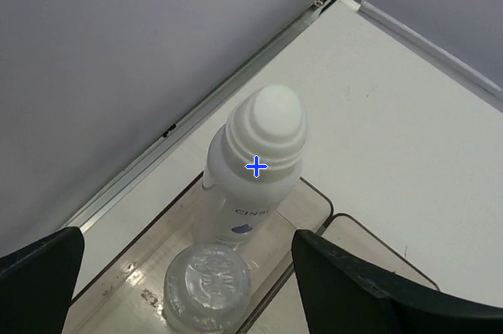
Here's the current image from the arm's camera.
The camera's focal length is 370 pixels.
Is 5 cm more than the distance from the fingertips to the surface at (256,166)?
yes
